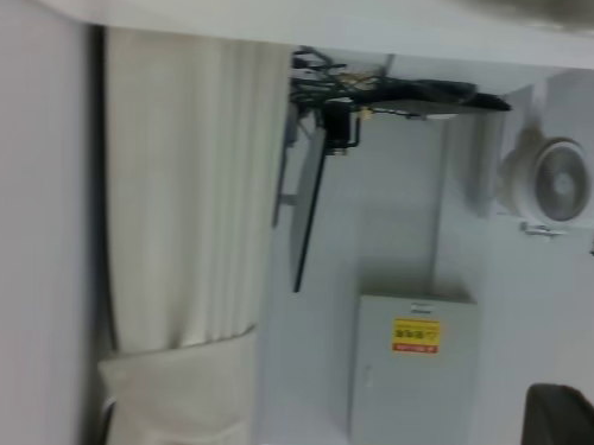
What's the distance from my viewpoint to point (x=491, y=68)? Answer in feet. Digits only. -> 4.2
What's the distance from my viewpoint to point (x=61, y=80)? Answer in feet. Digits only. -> 2.1
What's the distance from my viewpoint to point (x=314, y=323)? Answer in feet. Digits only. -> 10.7
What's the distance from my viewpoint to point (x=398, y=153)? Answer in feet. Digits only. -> 10.2
